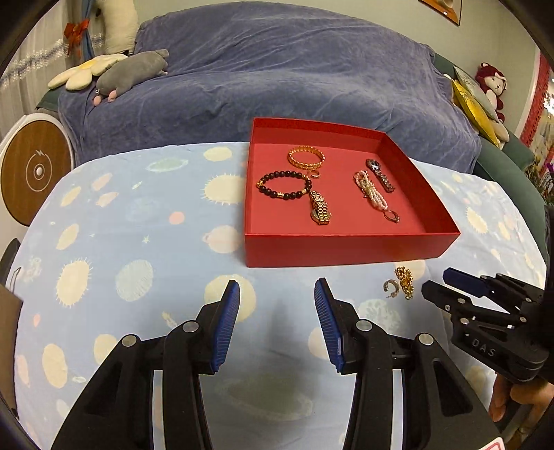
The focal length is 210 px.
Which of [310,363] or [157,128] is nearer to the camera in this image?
[310,363]

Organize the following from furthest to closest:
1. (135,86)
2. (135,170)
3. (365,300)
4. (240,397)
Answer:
(135,86)
(135,170)
(365,300)
(240,397)

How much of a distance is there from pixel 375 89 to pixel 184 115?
0.864 meters

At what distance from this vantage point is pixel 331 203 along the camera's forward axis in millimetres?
261

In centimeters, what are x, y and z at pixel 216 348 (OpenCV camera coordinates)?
(-2.3, 4.3, 7.0)

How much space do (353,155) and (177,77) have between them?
2.994ft

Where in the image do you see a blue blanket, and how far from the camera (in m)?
(277, 69), 0.818 m

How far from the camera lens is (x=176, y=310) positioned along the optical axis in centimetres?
16.3

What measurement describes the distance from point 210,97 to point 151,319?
76.4cm

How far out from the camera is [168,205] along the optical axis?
0.239m

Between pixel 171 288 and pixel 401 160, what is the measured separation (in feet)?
1.179

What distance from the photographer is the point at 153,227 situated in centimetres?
21.6

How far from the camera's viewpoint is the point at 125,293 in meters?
0.164

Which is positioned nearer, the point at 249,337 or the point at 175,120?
the point at 249,337

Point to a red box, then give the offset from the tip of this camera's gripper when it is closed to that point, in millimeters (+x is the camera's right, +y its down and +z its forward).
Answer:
(346, 248), offset (60, -21, 51)

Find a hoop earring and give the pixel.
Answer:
[390,286]

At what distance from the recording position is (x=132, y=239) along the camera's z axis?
20.3cm

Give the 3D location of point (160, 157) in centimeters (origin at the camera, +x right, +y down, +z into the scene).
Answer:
(-20.0, -12.8, 30.9)

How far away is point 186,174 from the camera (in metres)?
0.279

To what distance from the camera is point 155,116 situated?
0.641m
